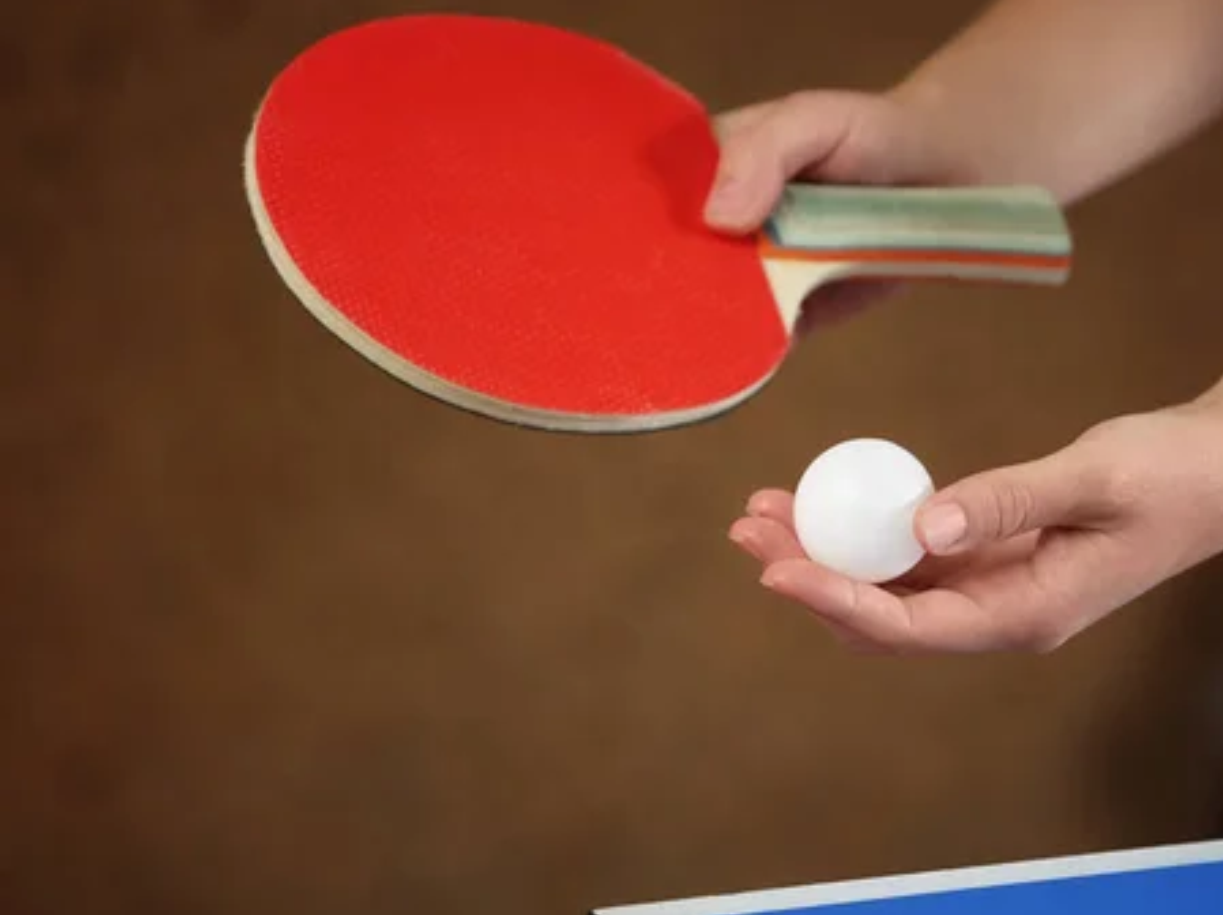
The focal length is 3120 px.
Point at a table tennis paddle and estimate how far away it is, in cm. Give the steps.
Pixel: (565, 227)
Edge pixels: (246, 170), (1063, 276)
Span in pixels = √((1063 - 246)² + (276 - 170)²) = 824 px
True span ≈ 25.1 cm
Depth = focal length · true span / span in pixels = 3120 · 25.1 / 824 = 95.0 cm
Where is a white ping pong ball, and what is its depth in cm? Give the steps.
Pixel: (862, 510)
Edge pixels: (853, 578), (870, 439)
Span in pixels = √((870 - 853)² + (578 - 439)²) = 140 px
True span ≈ 3.8 cm
Depth = focal length · true span / span in pixels = 3120 · 3.8 / 140 = 84.7 cm
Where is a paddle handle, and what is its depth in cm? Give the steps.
Pixel: (911, 238)
Edge pixels: (761, 241), (1069, 232)
Span in pixels = √((1069 - 761)² + (241 - 232)²) = 308 px
True span ≈ 9.7 cm
Depth = focal length · true span / span in pixels = 3120 · 9.7 / 308 = 98.3 cm
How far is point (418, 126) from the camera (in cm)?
96.4
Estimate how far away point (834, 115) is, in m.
1.00
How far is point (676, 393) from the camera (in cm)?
89.5
